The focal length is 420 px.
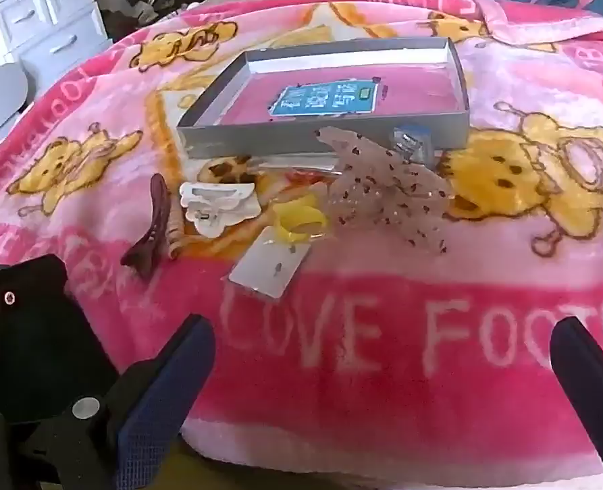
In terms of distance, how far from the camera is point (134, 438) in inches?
2.93

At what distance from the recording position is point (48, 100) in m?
0.625

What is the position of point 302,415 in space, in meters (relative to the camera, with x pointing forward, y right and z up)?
(0.256, -0.003, -0.111)

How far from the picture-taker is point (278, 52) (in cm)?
56.1

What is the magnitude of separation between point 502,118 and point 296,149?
0.219m

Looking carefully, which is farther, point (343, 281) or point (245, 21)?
point (245, 21)

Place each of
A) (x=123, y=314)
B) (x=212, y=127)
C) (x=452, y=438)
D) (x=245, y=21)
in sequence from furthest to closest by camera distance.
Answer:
(x=245, y=21)
(x=212, y=127)
(x=123, y=314)
(x=452, y=438)

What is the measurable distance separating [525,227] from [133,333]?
0.308 metres

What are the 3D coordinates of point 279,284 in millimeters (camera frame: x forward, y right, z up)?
(286, -15, -27)

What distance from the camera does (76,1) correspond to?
1346 millimetres

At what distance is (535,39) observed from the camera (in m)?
0.502

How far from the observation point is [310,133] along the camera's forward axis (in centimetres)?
39.1

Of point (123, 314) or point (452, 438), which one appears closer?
point (452, 438)

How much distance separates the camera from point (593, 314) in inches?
8.56

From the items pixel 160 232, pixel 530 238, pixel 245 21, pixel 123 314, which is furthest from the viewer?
pixel 245 21

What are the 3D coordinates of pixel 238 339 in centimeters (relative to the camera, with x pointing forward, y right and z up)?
(28.4, -4.5, -6.6)

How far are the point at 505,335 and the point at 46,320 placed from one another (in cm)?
33.0

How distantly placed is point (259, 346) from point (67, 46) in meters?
1.676

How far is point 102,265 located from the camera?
343 millimetres

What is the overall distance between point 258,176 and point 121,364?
0.210 meters

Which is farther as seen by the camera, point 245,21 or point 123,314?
point 245,21

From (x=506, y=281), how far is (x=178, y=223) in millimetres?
264

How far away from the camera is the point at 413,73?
493 millimetres
